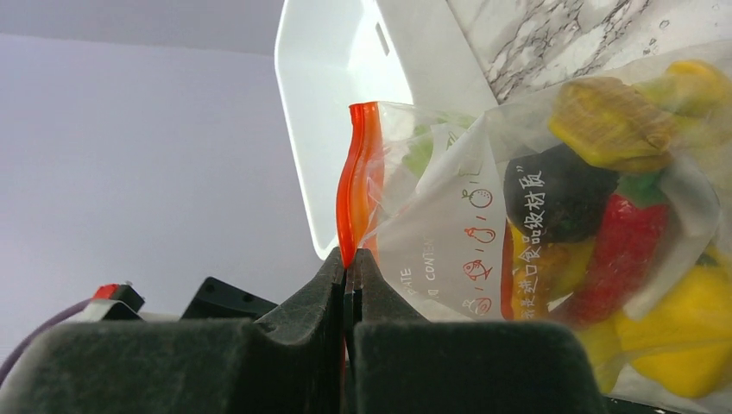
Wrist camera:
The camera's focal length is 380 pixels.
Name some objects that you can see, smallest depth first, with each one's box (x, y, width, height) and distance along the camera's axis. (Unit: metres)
1. dark purple toy eggplant: [503, 144, 116, 98]; 0.184 m
2. red toy chili pepper: [552, 194, 117, 134]; 0.206 m
3. yellow toy bell pepper: [614, 266, 118, 132]; 0.224 m
4. yellow toy bell pepper: [634, 60, 98, 58]; 0.241 m
5. white plastic tray: [274, 0, 222, 259]; 0.698 m

